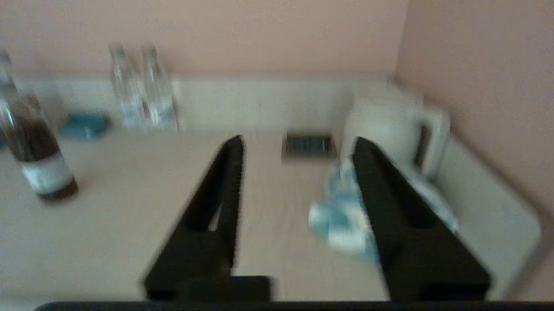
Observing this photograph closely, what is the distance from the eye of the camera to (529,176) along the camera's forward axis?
0.318 meters

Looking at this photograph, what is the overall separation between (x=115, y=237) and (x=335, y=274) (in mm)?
378

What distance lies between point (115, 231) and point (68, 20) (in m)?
0.596

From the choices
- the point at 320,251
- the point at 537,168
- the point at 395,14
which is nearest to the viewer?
the point at 537,168

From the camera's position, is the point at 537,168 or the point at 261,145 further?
the point at 261,145

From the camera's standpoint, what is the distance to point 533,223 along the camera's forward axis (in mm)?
292

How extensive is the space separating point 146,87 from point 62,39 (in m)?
0.265

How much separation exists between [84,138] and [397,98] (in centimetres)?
83.0

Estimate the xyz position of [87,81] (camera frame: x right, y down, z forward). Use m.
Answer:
(-0.545, -0.215, 0.783)

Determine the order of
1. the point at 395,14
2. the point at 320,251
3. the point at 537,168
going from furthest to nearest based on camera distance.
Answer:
the point at 395,14, the point at 320,251, the point at 537,168

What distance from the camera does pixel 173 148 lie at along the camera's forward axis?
2.451ft

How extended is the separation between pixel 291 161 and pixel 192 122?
348 millimetres

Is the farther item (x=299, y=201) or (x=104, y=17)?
(x=104, y=17)

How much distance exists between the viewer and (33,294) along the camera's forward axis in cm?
39.4

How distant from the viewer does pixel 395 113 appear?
461 mm

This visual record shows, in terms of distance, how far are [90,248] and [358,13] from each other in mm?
736

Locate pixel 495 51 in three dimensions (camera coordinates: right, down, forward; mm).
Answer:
(291, -142, 370)

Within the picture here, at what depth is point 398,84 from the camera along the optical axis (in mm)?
698

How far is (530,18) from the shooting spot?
319 mm

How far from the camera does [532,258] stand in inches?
11.77

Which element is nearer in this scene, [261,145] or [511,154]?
[511,154]

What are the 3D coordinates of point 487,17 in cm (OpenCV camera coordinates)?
(29.1, -19.5, 38.5)

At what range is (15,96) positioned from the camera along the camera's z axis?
473 mm
